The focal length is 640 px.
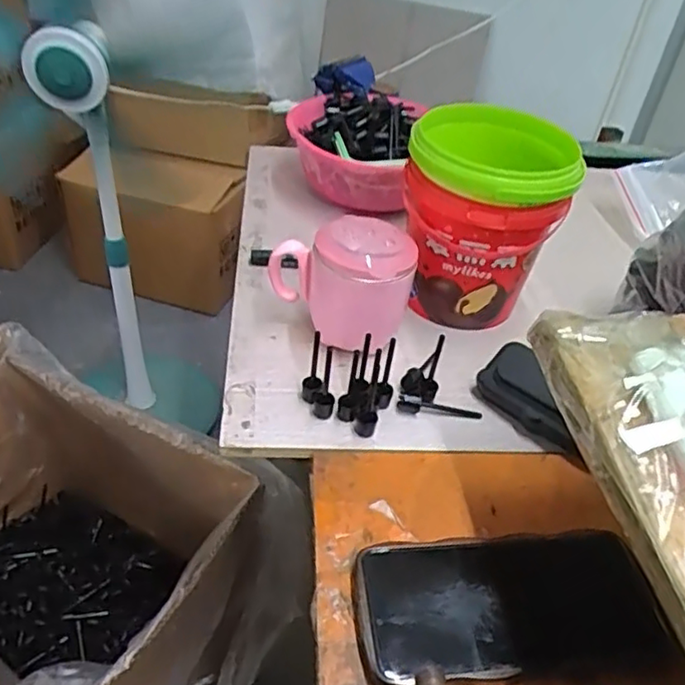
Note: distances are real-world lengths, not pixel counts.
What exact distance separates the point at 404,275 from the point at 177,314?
1245mm

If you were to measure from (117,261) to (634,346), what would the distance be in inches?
38.75

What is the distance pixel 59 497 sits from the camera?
1.102m

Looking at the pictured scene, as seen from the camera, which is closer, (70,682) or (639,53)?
(70,682)

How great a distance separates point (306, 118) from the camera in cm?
70.2

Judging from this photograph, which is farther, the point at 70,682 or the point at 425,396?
the point at 70,682

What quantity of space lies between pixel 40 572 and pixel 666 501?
0.971 m

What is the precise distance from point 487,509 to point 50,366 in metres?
0.678

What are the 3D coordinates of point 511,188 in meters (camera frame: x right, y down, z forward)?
(0.121, -0.110, 0.454)

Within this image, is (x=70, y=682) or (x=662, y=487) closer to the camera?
(x=662, y=487)

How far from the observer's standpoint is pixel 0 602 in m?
0.955

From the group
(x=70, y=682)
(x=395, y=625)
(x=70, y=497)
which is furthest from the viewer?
(x=70, y=497)

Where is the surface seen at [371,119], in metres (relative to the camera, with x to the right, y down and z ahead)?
(0.029, -0.228, 0.652)

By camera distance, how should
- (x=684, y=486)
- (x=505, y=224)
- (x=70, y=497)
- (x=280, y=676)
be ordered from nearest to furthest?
(x=684, y=486) < (x=505, y=224) < (x=280, y=676) < (x=70, y=497)

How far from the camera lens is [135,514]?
40.70 inches

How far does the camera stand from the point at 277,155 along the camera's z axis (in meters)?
0.780

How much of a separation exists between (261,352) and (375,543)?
0.630 ft

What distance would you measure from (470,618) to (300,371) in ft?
0.706

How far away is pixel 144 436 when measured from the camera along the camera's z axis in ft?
2.614

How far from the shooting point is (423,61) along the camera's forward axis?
1.201 m

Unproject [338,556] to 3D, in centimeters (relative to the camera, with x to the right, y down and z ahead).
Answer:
(-0.2, 12.7, 38.0)

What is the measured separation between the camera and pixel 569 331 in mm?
332

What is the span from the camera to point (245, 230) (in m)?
0.644
